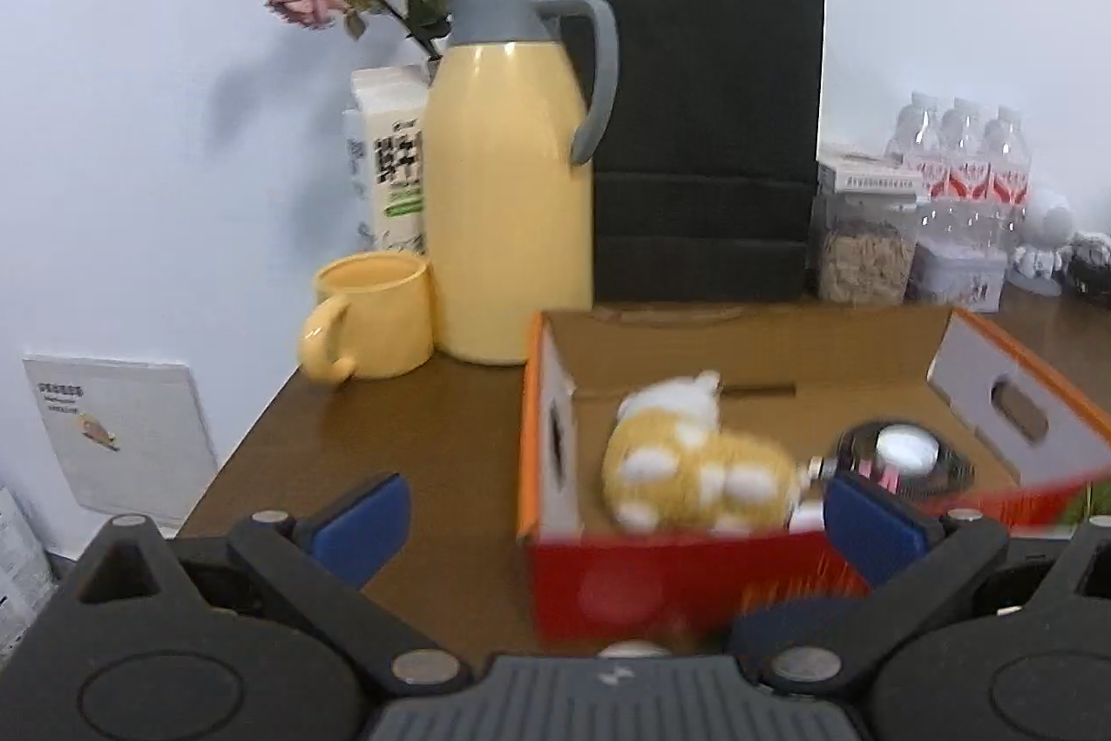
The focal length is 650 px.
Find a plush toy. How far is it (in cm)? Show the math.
Position in the image: (673, 472)
Edge pixels: (606, 451), (789, 454)
Size in the image = √((789 − 606)² + (454 − 451)²) = 183 px
Physical size ≈ 9.4 cm
Depth = focal length × physical size / size in the image = 650 × 9.4 / 183 = 33.4 cm
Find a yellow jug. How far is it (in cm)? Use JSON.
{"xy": [508, 133], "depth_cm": 45.5}
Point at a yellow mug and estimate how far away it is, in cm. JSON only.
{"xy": [368, 326], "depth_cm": 47.3}
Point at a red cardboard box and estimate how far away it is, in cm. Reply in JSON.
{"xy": [803, 373], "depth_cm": 47.8}
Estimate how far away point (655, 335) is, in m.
0.45
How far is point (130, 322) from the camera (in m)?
0.78
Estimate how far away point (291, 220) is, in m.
0.73
